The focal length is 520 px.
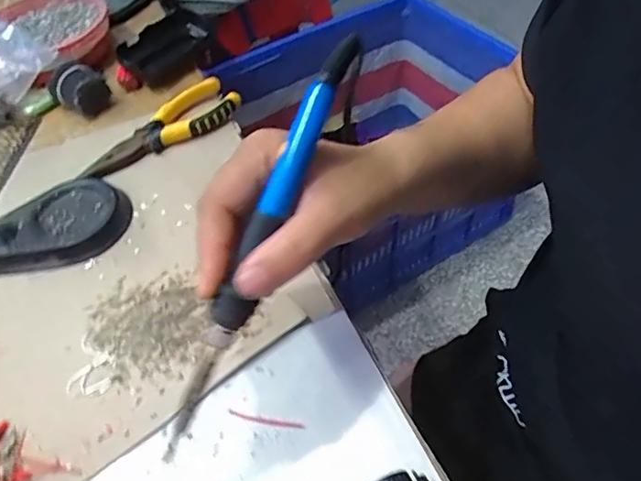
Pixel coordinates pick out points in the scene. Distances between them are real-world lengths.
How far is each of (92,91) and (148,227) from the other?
0.177 metres

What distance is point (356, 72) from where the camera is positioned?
51.96 inches

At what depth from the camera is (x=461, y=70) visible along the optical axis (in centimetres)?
130.3

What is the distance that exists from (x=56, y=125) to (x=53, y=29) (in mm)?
132

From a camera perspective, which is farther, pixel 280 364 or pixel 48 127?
pixel 48 127

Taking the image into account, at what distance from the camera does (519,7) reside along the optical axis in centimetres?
204.7

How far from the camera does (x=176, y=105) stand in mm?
482

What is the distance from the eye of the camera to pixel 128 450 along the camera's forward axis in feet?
0.978

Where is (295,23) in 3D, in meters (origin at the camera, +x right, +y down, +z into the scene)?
(-0.061, -0.522, 1.247)

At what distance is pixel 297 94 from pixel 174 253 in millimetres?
950

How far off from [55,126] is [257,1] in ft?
2.541

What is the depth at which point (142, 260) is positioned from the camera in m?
0.384

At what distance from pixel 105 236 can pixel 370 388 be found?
233 mm

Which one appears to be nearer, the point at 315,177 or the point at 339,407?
the point at 315,177

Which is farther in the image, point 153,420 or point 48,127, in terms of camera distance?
point 48,127

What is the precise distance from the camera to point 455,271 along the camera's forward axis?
1.210 m

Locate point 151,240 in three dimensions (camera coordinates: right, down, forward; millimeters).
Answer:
(-130, 0, 398)

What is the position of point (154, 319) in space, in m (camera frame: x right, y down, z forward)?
(-0.113, 0.053, 0.350)

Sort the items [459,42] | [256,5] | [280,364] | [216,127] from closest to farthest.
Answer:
[280,364] < [216,127] < [256,5] < [459,42]

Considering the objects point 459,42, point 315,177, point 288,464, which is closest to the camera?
point 315,177

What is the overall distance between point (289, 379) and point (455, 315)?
0.898 m

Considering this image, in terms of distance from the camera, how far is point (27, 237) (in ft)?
1.280

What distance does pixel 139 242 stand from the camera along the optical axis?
39.7cm
